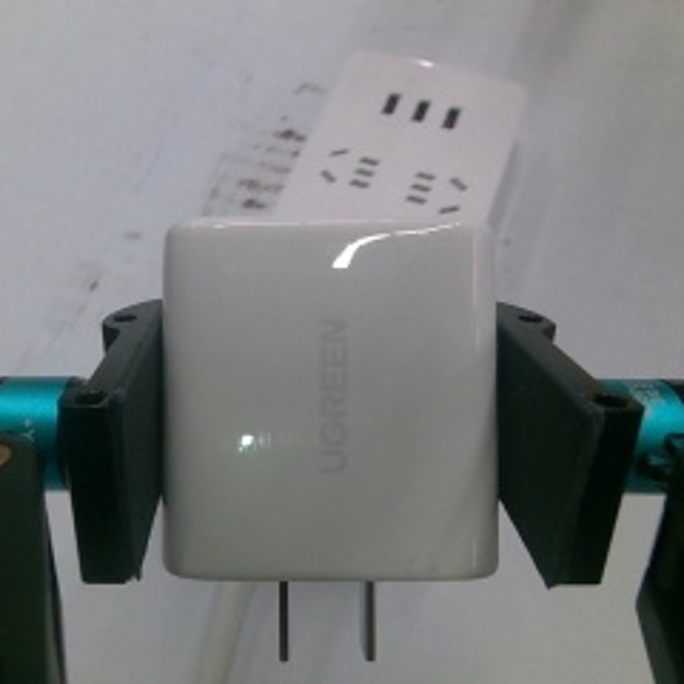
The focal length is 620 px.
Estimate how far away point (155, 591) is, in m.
0.23
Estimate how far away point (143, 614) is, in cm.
22.5
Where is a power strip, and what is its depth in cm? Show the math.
Pixel: (406, 155)
Edge pixels: (317, 129), (502, 177)
Apparent size = sqrt((502 - 317)^2 + (177 - 129)^2) = 191 px
True size: about 8.3 cm
Depth = focal length * true size / apparent size = 620 * 8.3 / 191 = 26.9 cm
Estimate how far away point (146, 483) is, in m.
0.09
